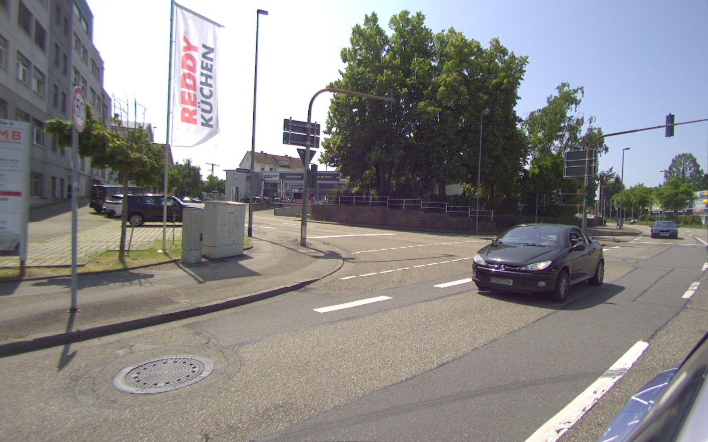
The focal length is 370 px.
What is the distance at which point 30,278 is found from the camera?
22.2 feet

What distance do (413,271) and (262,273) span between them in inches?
152

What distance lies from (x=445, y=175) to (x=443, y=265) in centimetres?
2361

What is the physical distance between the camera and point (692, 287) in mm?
7907

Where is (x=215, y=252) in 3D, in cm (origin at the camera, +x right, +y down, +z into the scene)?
(-375, 95, 1022)

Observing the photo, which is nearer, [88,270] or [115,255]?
[88,270]

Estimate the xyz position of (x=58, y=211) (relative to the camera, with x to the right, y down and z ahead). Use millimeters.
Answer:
(-19408, -347, 24471)

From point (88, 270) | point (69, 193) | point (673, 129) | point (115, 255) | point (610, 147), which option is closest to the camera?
point (88, 270)

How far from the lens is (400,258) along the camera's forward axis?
40.5 feet

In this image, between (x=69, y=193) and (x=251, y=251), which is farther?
(x=69, y=193)

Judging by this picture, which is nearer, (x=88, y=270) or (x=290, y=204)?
(x=88, y=270)

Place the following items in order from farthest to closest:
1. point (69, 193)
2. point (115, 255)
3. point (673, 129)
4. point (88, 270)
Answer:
point (69, 193)
point (673, 129)
point (115, 255)
point (88, 270)

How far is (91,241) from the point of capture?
11997 mm

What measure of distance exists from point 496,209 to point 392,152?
11.7 metres

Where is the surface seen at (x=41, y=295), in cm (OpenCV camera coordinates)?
(-482, 118, 574)

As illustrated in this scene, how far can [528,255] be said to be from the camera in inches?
266

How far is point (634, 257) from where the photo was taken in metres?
13.5

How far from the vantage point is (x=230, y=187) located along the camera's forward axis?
2362 inches

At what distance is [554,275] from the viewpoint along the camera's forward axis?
6427 mm

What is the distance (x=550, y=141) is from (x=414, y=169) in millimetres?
14613

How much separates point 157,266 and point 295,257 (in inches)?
157

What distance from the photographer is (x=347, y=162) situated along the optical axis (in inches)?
1419

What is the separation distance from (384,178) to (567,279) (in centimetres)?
3331
